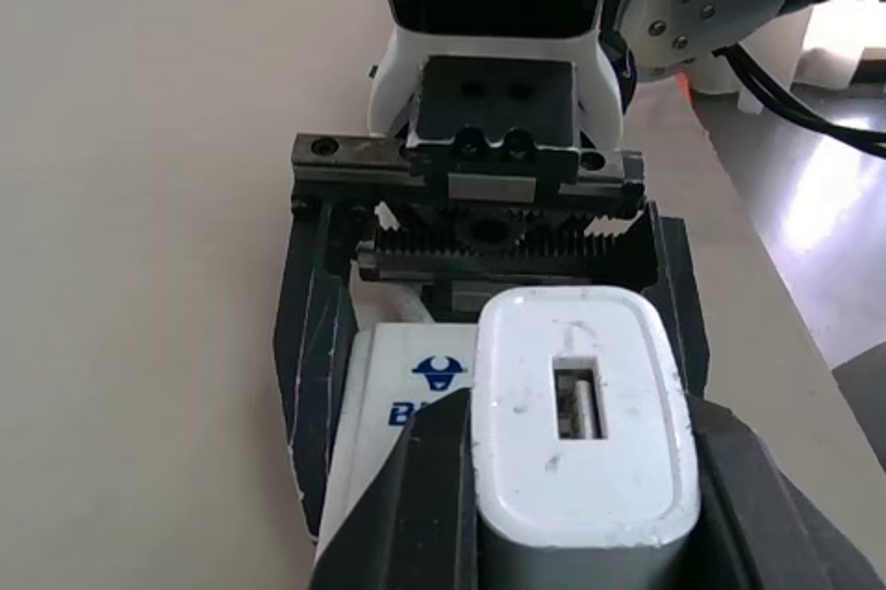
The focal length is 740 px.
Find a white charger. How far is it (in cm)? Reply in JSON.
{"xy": [582, 505], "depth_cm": 7.2}
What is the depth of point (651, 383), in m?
0.083
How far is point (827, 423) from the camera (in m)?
0.190
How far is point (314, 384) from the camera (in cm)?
14.7
